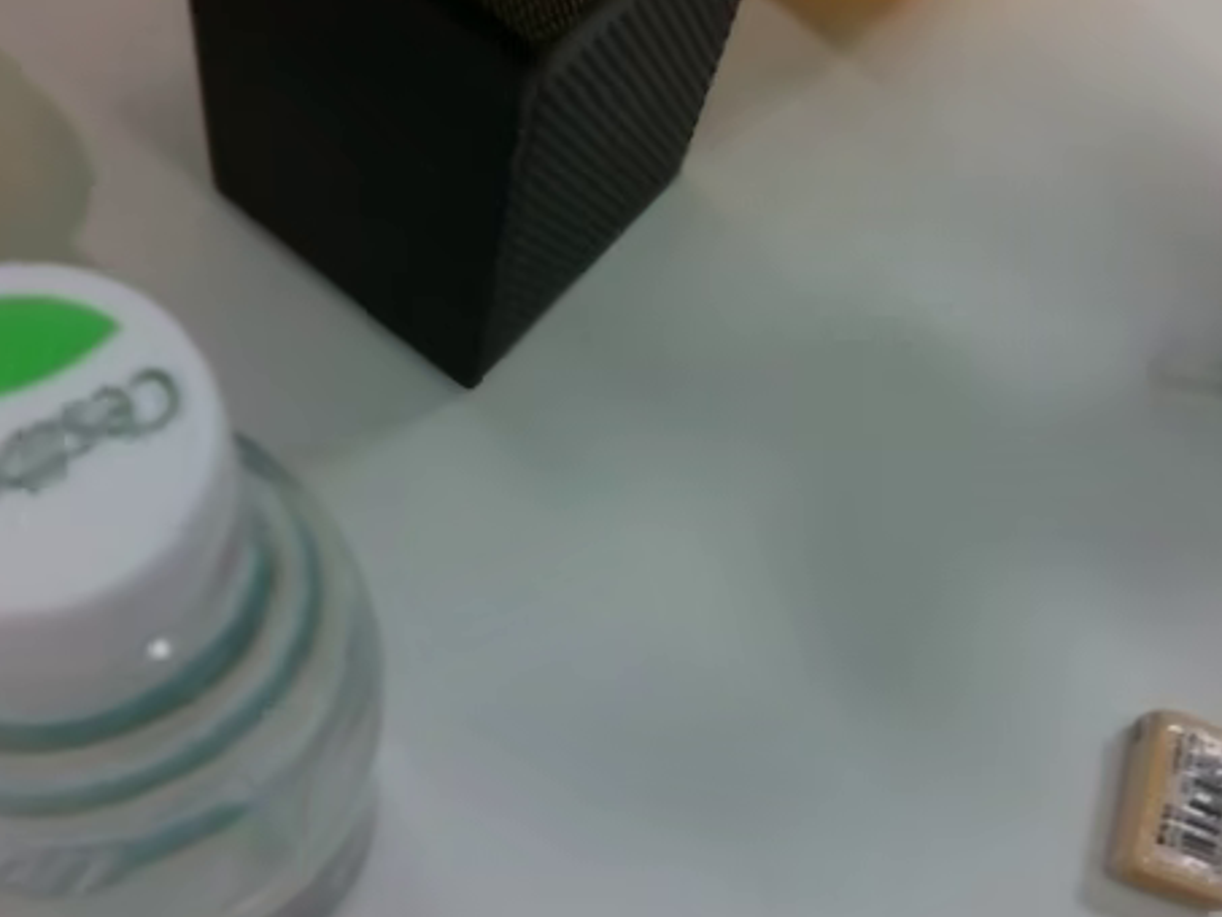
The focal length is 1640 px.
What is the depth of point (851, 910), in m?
0.305
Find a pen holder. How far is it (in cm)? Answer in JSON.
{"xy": [459, 41], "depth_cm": 23.9}
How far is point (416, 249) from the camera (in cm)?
29.7
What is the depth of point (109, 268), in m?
0.332
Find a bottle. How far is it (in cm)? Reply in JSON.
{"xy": [120, 675], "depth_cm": 14.6}
